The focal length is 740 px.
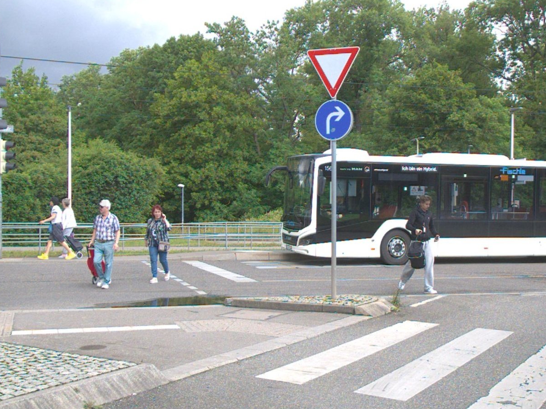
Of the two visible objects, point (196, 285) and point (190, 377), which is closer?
point (190, 377)

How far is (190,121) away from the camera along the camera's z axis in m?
65.1

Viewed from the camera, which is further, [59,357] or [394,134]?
[394,134]

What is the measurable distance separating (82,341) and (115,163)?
34078 millimetres

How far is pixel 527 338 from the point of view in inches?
355

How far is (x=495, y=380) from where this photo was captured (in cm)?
677

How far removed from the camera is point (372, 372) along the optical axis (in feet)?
23.3

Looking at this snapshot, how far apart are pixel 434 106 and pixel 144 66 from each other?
132ft

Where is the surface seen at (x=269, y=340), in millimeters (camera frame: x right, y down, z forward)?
(-42, 1526, 8638)

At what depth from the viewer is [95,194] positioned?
4109 centimetres

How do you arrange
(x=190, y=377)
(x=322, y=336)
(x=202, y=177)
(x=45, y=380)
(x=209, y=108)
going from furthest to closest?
(x=209, y=108), (x=202, y=177), (x=322, y=336), (x=190, y=377), (x=45, y=380)

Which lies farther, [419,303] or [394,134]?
[394,134]

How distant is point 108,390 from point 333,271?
12.5 metres

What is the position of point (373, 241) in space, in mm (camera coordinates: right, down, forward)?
(2746, 967, 20054)

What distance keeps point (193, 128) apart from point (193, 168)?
126 inches

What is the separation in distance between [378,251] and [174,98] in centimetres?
4931

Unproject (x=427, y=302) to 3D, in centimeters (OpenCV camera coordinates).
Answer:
(254, 154, 1208)

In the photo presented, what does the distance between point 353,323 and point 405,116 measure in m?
38.7

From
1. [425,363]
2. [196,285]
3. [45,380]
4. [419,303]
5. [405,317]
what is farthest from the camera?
[196,285]

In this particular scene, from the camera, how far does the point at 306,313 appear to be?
421 inches

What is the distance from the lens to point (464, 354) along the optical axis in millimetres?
7927

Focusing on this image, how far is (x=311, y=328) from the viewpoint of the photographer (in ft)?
31.3

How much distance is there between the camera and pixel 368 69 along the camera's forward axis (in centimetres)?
6879
